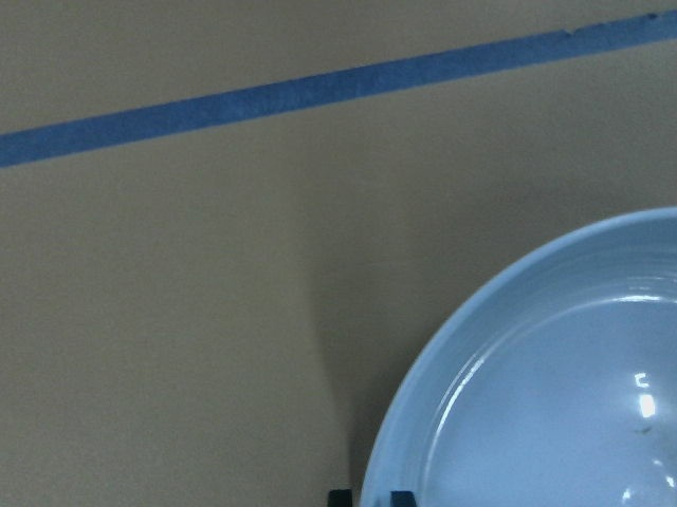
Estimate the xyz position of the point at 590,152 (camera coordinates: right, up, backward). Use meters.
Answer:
(0.087, 0.036, -0.169)

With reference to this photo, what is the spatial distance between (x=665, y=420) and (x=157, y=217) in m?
0.18

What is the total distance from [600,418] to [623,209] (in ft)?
0.24

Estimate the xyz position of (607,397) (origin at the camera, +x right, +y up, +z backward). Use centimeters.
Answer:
(9.1, -4.8, -16.6)

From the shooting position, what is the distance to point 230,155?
0.519ft

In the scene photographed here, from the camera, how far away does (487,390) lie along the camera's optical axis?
16.4 centimetres

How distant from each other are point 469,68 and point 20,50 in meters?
0.14

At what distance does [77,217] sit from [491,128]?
0.14 meters

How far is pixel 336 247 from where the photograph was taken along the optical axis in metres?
0.16

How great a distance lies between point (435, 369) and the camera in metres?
0.16

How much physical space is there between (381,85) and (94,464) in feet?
0.51

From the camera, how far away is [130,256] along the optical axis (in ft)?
0.51

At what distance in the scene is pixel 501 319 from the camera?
0.536 ft

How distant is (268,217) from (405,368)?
6.8 centimetres

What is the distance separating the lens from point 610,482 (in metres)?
0.17

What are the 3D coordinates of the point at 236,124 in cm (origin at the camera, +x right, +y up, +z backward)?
(-3.3, 4.3, -15.8)

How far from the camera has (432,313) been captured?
16.6 cm

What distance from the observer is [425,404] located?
162 millimetres
